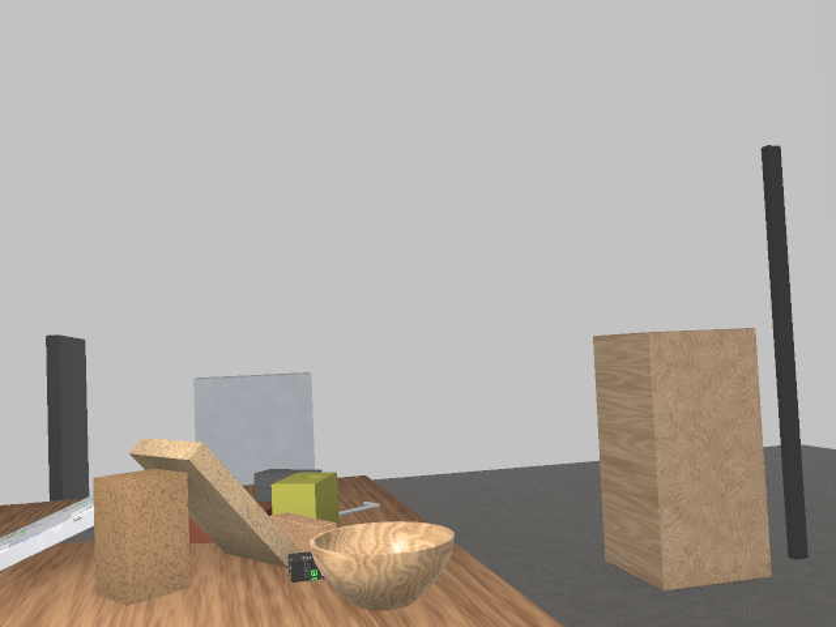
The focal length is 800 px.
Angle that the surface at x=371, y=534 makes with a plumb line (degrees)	16 degrees
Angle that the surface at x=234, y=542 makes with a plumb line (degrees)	42 degrees
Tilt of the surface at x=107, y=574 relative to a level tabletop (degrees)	90 degrees
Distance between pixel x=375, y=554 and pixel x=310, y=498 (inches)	12 in
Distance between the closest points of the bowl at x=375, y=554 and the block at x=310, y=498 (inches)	7 in
